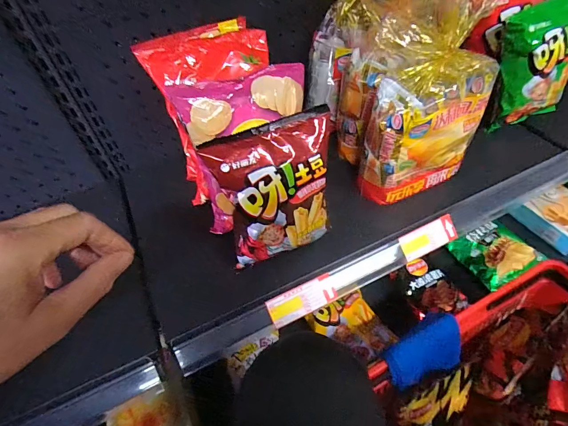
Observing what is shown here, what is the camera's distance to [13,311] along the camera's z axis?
0.599 feet

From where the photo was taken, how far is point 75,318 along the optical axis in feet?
0.69

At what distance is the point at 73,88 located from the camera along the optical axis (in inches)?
19.12

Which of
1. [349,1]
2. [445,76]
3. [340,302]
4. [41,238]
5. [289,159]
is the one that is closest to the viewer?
[41,238]

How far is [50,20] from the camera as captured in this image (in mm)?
431

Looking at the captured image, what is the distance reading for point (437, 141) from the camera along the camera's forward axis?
451 millimetres

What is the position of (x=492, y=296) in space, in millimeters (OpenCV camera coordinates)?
(352, 142, 583)

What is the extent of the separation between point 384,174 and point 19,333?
424mm

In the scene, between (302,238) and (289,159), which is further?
(302,238)

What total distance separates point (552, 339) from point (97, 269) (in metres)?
0.61

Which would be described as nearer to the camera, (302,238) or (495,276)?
(302,238)

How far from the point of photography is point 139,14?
47.2 cm

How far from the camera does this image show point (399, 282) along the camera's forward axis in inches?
28.66

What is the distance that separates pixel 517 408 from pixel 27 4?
90.1 centimetres

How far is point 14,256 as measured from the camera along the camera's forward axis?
0.18 m

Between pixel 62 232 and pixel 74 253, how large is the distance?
0.06m

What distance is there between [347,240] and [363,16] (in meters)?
0.44

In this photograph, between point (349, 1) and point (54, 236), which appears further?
point (349, 1)

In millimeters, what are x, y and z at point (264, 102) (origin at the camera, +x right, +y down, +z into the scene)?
(-23, -134, 416)

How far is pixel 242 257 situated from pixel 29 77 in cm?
36.9

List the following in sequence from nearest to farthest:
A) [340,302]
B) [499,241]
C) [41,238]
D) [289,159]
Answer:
[41,238], [289,159], [340,302], [499,241]

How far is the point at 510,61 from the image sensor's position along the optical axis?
53.1cm

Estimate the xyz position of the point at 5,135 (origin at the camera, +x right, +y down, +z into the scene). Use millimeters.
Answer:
(-391, -108, 483)
